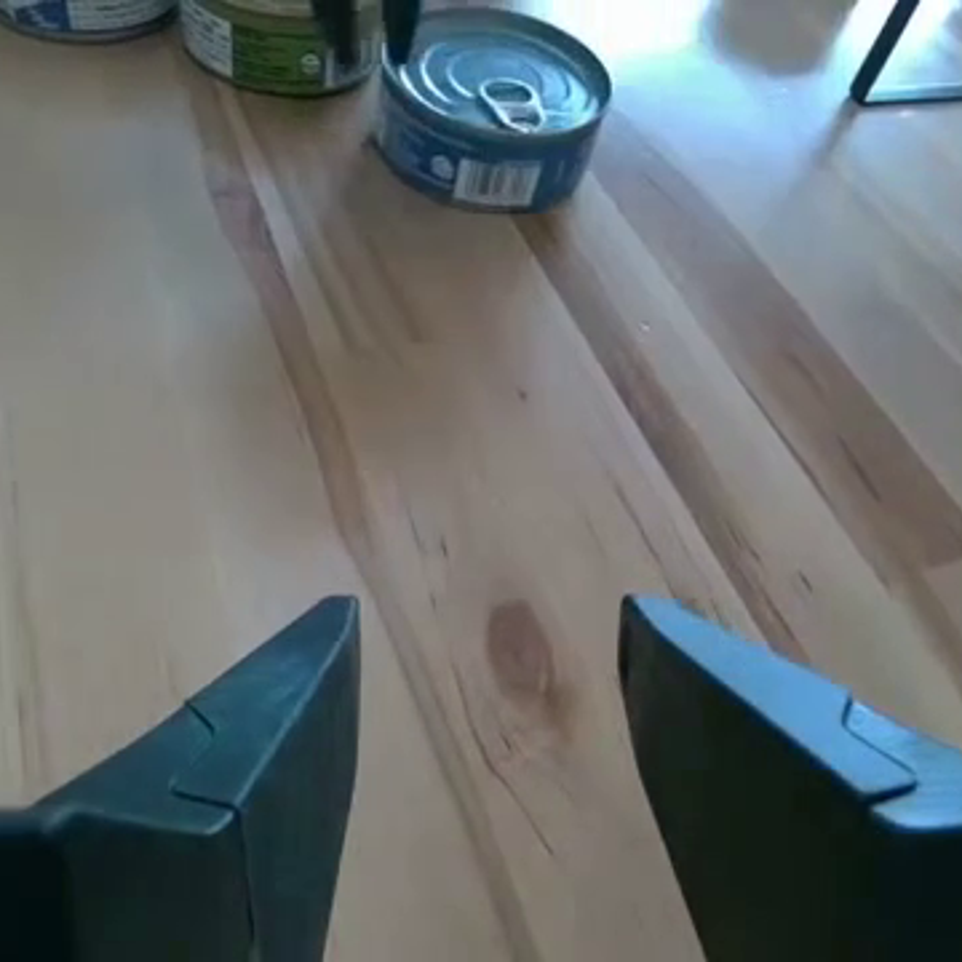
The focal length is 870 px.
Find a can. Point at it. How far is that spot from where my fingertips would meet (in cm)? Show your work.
Where the fingertips would meet: at (506, 633), depth ≈ 10.9 cm
Can: at (495, 97), depth ≈ 30.5 cm
Ahead = object depth - fingertip depth = 30.5 - 10.9 = 19.6 cm
Right of the fingertips ≈ 1.5 cm
Down from the fingertips ≈ -15.5 cm
Total distance = √(ahead² + right² + down²) = √(19.6² + 1.5² + (-15.5)²) = 25.0 cm
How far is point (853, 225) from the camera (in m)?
0.34
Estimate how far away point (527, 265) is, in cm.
30.2
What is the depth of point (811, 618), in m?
0.23
